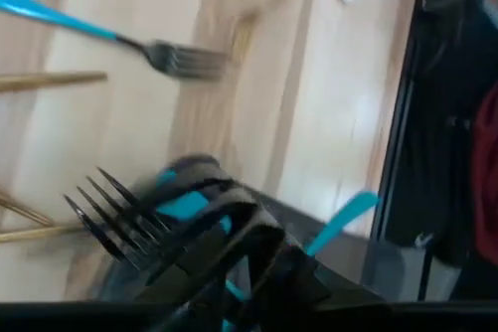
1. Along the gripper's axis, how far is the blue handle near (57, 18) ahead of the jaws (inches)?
Around 4.9in.
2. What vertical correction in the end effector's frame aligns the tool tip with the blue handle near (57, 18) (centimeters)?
8.3cm up.
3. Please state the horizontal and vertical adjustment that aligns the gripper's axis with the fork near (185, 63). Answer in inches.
1.0in to the left, then 2.2in up.
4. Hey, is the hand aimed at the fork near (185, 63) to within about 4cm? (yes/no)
No.
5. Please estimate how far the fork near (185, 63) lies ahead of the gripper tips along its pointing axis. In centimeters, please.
Around 15.5cm.
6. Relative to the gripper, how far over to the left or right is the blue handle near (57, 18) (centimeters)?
10.4cm to the left.
